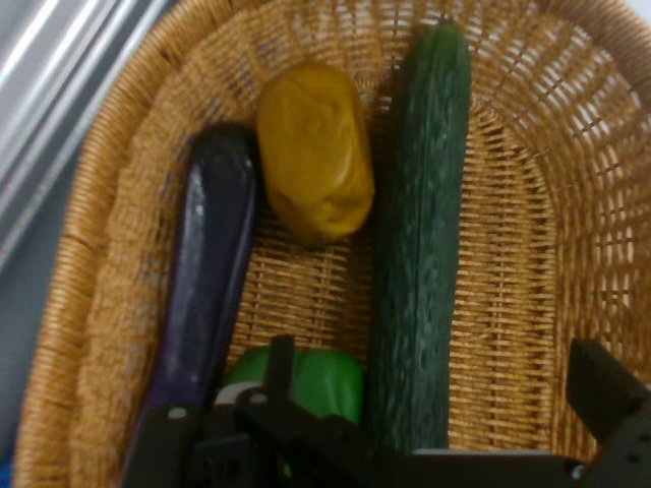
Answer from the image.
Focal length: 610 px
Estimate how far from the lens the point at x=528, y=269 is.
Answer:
Approximately 0.307 meters
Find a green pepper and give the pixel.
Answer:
x=304, y=378
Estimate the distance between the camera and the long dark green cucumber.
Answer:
Approximately 0.268 meters
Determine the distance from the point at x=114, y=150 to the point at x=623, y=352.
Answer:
Approximately 0.245 meters
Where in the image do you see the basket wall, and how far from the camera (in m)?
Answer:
x=111, y=263, 0.282 meters
